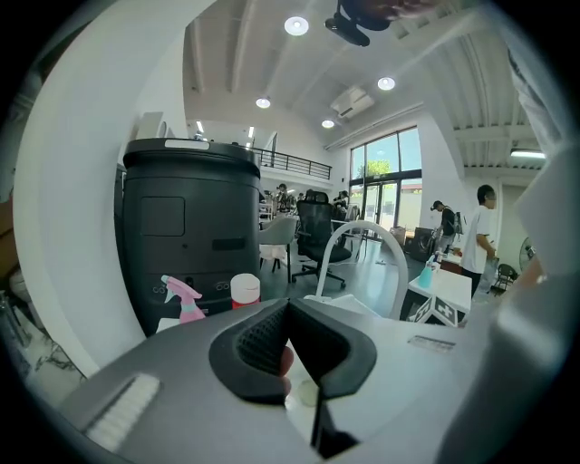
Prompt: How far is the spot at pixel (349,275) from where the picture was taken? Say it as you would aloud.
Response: One hundred ninety-two centimetres.

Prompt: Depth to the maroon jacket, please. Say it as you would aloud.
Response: Maroon jacket not visible.

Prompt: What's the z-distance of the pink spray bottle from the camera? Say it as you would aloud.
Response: Twenty-two centimetres.

